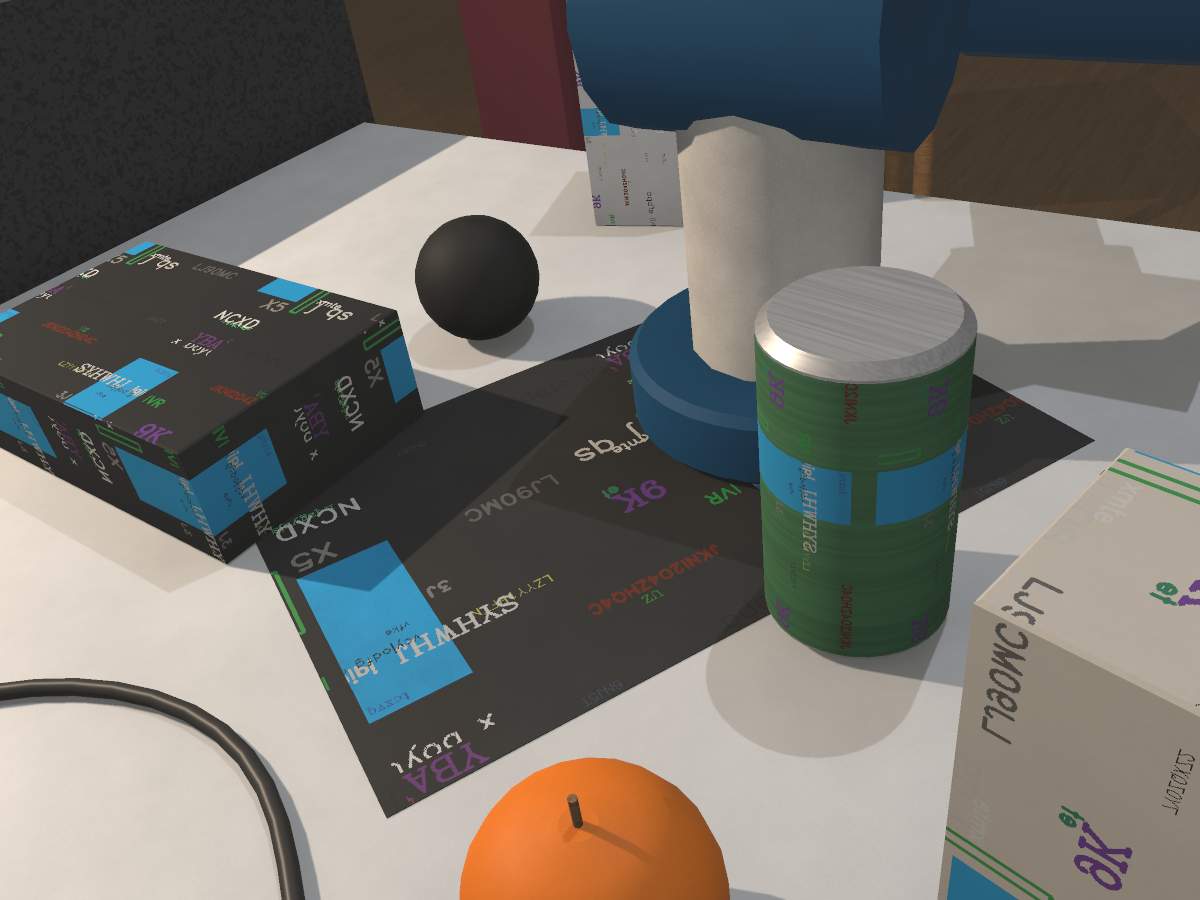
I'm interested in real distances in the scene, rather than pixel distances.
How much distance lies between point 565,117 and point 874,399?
2.06 m

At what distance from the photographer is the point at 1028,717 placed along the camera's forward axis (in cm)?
17.5

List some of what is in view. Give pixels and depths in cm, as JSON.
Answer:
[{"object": "box", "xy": [200, 391], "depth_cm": 45.4}, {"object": "can", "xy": [862, 455], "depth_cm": 31.2}]

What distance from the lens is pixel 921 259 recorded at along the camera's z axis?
596mm

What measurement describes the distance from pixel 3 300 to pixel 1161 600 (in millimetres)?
733

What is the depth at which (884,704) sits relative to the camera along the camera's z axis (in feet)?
1.16

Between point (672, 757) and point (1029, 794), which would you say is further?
point (672, 757)

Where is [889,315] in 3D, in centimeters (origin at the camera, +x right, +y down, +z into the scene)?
(8.7, -4.0, 31.6)

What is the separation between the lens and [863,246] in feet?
1.39

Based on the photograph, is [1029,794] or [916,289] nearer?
[1029,794]

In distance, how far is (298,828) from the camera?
13.42 inches

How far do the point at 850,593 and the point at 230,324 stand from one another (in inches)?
12.57

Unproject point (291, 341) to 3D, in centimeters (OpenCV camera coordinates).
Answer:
(-14.0, -4.9, 48.0)

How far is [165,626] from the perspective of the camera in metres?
0.43

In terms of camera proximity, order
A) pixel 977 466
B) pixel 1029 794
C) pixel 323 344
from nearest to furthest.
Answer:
1. pixel 1029 794
2. pixel 977 466
3. pixel 323 344

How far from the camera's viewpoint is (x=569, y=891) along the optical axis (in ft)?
0.80

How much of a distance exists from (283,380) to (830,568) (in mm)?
247

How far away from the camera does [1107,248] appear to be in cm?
58.0
